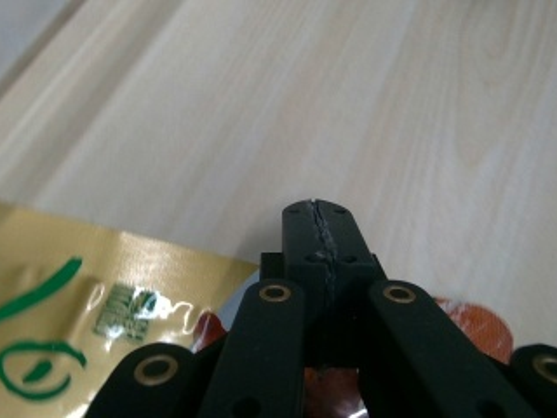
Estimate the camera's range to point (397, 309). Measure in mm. 67 millimeters
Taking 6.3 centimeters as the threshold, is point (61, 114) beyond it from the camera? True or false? true
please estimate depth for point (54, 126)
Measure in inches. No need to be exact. 5 inches
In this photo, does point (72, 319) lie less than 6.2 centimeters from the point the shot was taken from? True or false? false
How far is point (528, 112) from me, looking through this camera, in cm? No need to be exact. 14 centimeters
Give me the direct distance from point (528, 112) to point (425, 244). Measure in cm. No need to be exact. 7 centimeters
